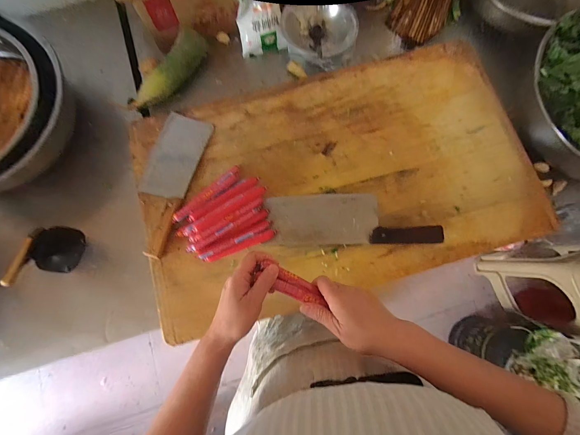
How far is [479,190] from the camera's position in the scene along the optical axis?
20.28 inches

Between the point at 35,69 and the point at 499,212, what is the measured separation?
3.033 feet

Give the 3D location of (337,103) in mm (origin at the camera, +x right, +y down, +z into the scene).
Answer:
(99, -234, 548)

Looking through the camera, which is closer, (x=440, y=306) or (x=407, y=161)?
(x=407, y=161)

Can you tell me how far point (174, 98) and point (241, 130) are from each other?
7.60 inches

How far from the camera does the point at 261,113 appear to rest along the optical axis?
1.788 ft

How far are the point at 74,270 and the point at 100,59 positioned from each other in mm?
525

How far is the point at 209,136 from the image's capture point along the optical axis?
53.2cm

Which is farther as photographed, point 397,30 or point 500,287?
point 500,287

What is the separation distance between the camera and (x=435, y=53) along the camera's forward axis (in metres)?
0.583

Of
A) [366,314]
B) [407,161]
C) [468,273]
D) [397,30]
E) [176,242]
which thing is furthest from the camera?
[468,273]

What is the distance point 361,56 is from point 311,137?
287 millimetres

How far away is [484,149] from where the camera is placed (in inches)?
21.23

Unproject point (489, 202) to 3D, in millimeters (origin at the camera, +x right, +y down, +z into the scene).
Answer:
(384, -28, 512)

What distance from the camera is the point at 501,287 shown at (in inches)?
48.17

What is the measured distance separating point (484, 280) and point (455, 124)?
107.7 centimetres

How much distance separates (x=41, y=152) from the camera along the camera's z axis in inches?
19.91

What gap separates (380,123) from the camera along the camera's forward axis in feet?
1.797

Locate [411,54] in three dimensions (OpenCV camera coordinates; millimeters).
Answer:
(267, -356, 582)

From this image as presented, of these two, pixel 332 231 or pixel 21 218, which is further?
pixel 21 218

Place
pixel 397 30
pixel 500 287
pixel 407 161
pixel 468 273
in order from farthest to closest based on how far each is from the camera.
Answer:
pixel 468 273
pixel 500 287
pixel 397 30
pixel 407 161

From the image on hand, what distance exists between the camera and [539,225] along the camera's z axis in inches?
19.92

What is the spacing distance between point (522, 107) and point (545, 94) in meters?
0.105
